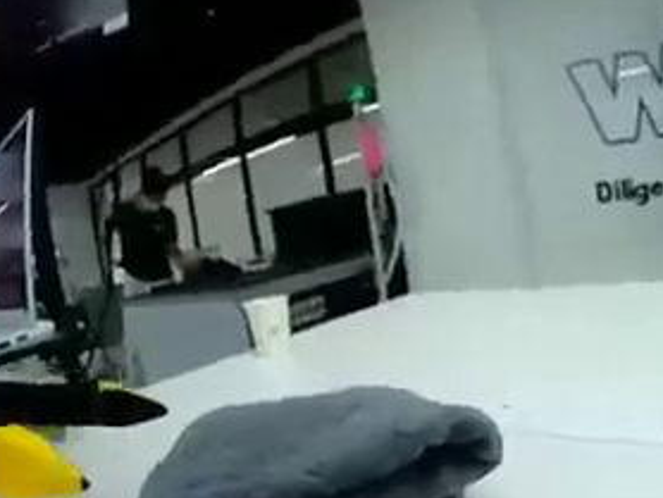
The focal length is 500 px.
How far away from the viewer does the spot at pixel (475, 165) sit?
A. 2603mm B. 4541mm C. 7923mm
A.
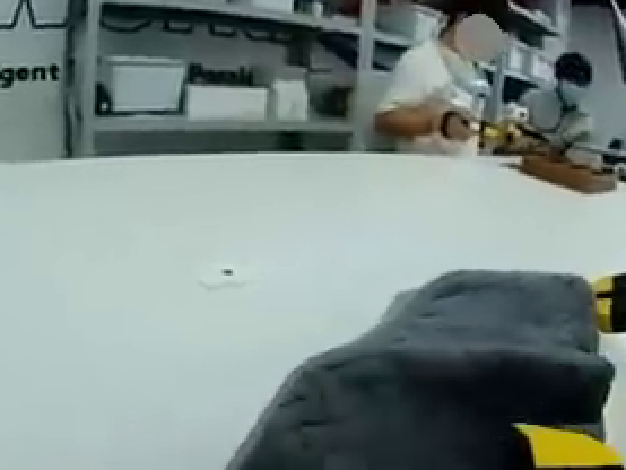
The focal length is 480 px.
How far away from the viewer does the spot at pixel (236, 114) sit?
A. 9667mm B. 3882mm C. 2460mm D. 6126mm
C.
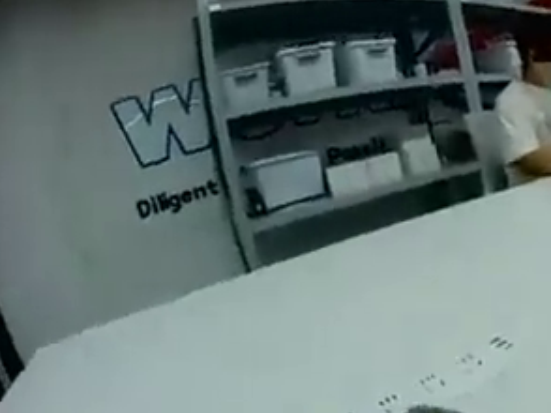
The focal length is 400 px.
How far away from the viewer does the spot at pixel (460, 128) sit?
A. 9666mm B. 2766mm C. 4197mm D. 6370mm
B.
